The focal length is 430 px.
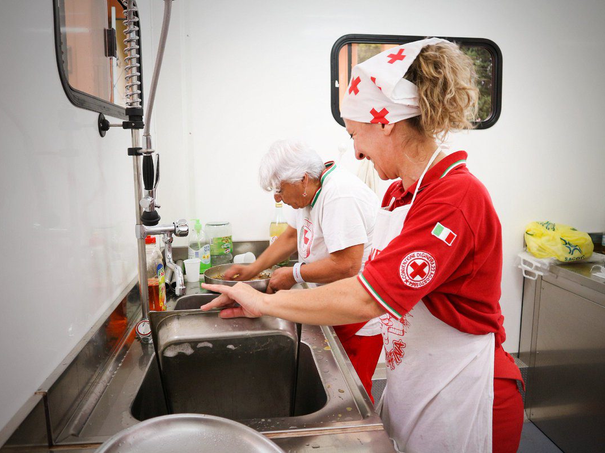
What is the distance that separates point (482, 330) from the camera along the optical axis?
45.3 inches

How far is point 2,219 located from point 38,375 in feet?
1.17

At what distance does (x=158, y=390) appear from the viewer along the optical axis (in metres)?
1.35

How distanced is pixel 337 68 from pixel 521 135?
1.45 metres

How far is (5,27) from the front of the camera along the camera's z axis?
814mm

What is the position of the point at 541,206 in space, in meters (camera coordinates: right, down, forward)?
(1.80, -0.15, 3.28)

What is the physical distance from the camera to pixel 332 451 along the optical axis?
0.89 meters

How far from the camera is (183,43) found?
111 inches

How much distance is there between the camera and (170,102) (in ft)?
9.25

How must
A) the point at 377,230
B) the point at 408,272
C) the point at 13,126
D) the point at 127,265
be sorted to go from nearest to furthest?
the point at 13,126 < the point at 408,272 < the point at 377,230 < the point at 127,265

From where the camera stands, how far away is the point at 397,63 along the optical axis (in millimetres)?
1100

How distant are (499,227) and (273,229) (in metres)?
1.99

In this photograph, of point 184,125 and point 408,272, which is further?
point 184,125

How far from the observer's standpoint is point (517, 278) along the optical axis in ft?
10.8

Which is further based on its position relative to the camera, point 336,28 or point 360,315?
point 336,28

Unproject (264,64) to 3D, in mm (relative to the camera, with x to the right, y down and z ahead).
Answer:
(-255, -1086, 2910)

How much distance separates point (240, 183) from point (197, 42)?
3.13 ft

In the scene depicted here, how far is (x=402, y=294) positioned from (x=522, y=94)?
2.78 m

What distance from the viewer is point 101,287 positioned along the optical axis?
1.37 metres

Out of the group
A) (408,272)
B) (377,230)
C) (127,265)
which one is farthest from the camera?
(127,265)

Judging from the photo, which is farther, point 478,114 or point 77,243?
point 478,114

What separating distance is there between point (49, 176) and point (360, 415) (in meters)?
0.92

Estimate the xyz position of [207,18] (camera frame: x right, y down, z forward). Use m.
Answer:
(-0.61, -1.35, 2.81)
